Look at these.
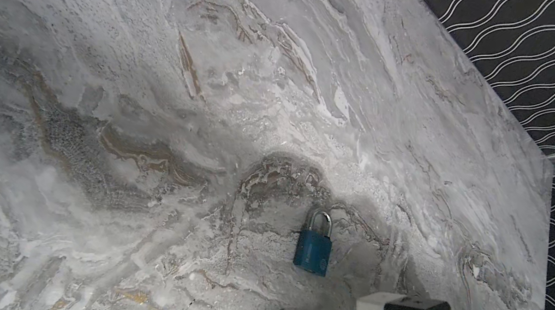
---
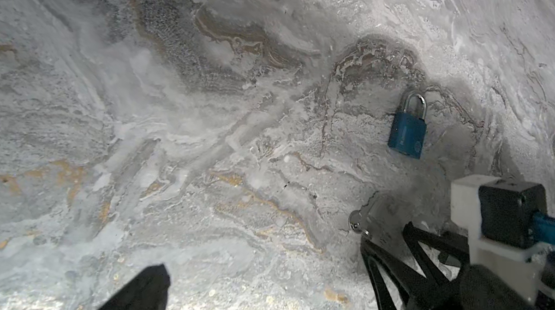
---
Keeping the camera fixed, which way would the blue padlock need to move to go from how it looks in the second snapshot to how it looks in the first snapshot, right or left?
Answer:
left
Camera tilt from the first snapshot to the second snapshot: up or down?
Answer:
down
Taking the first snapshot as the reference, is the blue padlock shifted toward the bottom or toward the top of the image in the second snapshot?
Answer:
toward the top
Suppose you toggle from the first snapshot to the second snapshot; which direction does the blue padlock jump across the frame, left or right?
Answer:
right
